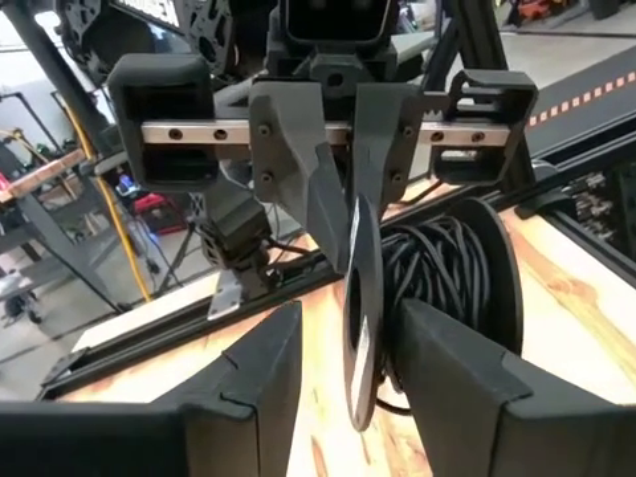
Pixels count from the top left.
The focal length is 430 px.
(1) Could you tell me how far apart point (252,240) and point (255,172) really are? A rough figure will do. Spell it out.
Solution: four hundred eight millimetres
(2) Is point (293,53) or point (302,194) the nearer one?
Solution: point (302,194)
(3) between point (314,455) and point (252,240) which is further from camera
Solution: point (252,240)
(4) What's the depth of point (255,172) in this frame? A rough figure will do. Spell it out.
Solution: one hundred eighty-five millimetres
